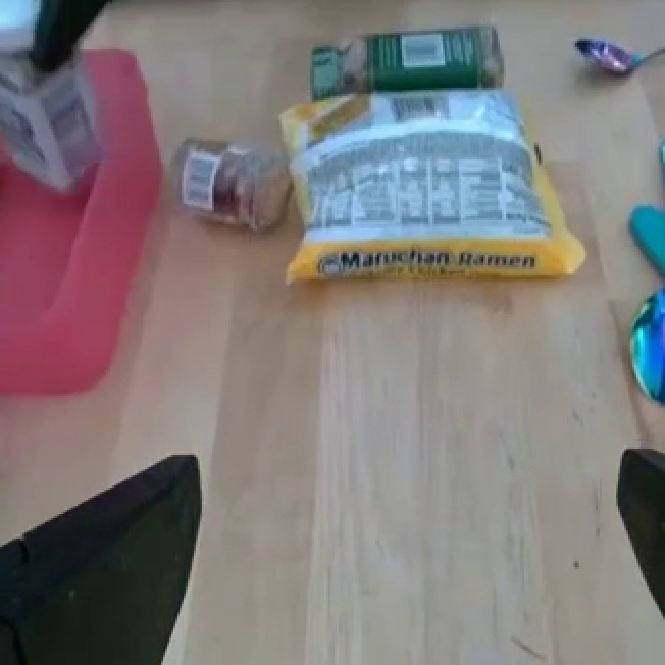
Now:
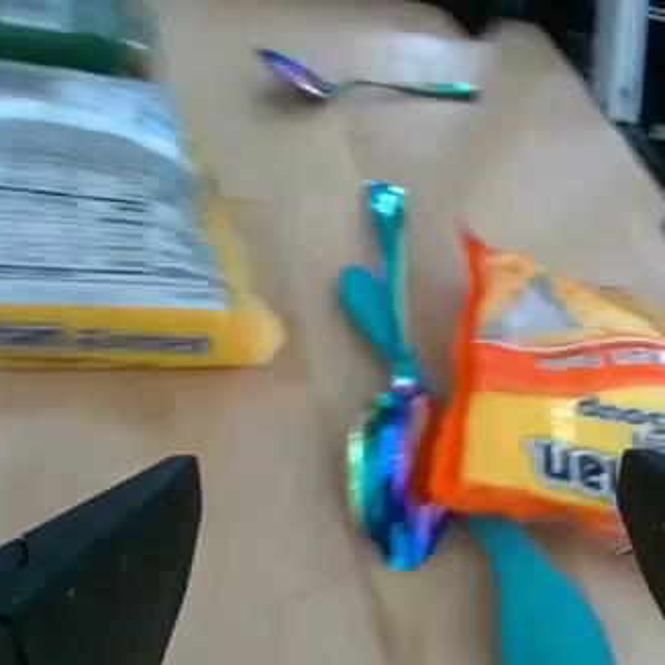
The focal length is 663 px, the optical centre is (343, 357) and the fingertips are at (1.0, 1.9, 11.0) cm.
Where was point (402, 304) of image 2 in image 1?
out of view
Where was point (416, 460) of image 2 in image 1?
out of view
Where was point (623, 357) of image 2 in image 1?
out of view
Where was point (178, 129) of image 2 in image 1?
[515, 119]
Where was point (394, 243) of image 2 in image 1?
out of view
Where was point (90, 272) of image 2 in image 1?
[468, 219]
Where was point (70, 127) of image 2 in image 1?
[451, 132]
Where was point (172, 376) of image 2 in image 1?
[511, 282]
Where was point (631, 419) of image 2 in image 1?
out of view
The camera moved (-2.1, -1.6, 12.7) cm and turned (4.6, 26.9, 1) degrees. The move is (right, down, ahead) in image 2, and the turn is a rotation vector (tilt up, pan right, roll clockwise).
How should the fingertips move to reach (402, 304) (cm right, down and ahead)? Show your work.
In image 1: out of view, so can't triangulate
Estimated depth ≈ 24.6 cm
Right of the camera = (x − centre x) × depth / focal length = (402 − 343) × 24.6 / 663 = 2.2 cm
Down from the camera = (y − centre y) × depth / focal length = (304 − 357) × 24.6 / 663 = -2.0 cm
Offset = (right, down, depth) − fingertips = (2.2, -2.0, 24.6) − (1.0, 1.9, 11.0) = (1.2, -3.9, 13.6) cm
Between the fingers? no
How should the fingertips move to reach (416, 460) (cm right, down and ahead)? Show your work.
In image 1: out of view, so can't triangulate
Estimated depth ≈ 19.8 cm
Right of the camera = (x − centre x) × depth / focal length = (416 − 343) × 19.8 / 663 = 2.2 cm
Down from the camera = (y − centre y) × depth / focal length = (460 − 357) × 19.8 / 663 = 3.1 cm
Offset = (right, down, depth) − fingertips = (2.2, 3.1, 19.8) − (1.0, 1.9, 11.0) = (1.2, 1.2, 8.8) cm
Between the fingers? no
